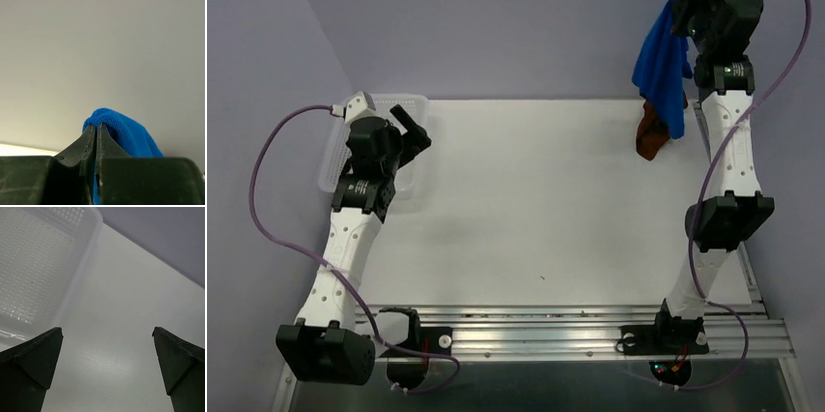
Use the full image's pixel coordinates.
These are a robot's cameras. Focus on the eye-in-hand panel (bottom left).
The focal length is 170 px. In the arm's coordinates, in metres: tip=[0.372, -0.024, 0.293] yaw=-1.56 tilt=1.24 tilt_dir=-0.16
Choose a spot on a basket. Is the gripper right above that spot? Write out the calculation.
Basket: pixel (19, 271)
Going straight down, the gripper lands at: (58, 352)
Error right in the image ~ -0.108 m
Error up in the image ~ 0.182 m
Image right, in the arm's axes = (cos(yaw), sin(yaw)) = (cos(-1.56), sin(-1.56)) = (0.011, -1.000)
Image up, in the arm's axes = (-sin(yaw), cos(yaw)) = (1.000, 0.011)
Move = error right * image right + error up * image up = -0.108 * (0.011, -1.000) + 0.182 * (1.000, 0.011) = (0.181, 0.110) m
New position = tip + move = (0.372, -0.024) + (0.181, 0.110) = (0.553, 0.086) m
Distance to move = sqrt(0.181**2 + 0.110**2) = 0.212 m
Lined up (within 0.02 m)? 0.212 >= 0.02, so no
